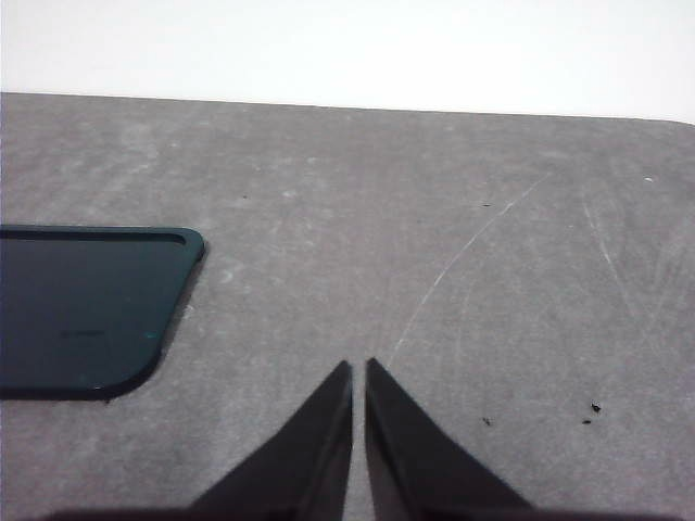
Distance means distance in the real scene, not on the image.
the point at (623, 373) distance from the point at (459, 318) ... 10.0 cm
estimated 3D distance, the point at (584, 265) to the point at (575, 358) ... 11.5 cm
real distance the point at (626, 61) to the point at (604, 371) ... 55.1 cm
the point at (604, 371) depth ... 29.2 cm
